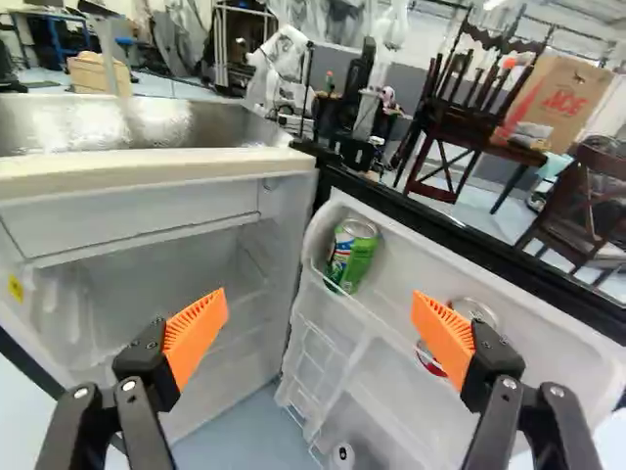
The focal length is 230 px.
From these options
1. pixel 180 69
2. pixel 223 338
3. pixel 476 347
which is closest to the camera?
pixel 476 347

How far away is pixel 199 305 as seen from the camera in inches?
5.93

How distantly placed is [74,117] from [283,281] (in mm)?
477

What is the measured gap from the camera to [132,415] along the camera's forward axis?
88mm

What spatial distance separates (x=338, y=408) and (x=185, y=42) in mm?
6896

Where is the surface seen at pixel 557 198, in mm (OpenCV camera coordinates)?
(1431, -280, 1393)

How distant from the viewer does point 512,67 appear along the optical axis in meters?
1.58

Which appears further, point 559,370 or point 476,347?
point 559,370

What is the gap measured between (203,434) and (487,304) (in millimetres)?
799

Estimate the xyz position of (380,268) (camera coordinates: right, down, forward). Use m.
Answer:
(0.095, 0.039, 0.376)

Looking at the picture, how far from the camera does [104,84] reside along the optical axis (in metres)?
2.22

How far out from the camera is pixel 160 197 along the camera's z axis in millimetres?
329

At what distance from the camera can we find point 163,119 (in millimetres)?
401

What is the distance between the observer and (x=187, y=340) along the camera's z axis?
12.6 centimetres

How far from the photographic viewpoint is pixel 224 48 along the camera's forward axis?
156.66 inches

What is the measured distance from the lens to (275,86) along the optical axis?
2091 millimetres

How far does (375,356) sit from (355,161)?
146.3 cm

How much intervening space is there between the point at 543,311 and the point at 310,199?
13.79 inches

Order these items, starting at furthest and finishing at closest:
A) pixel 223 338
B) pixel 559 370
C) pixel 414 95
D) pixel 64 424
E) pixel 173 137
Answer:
pixel 414 95, pixel 223 338, pixel 173 137, pixel 559 370, pixel 64 424

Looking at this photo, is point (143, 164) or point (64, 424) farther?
point (143, 164)

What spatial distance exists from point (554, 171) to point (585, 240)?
0.70 metres

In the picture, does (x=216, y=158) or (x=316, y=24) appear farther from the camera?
(x=316, y=24)

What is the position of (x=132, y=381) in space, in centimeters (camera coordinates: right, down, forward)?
(-8.1, 5.9, 9.8)
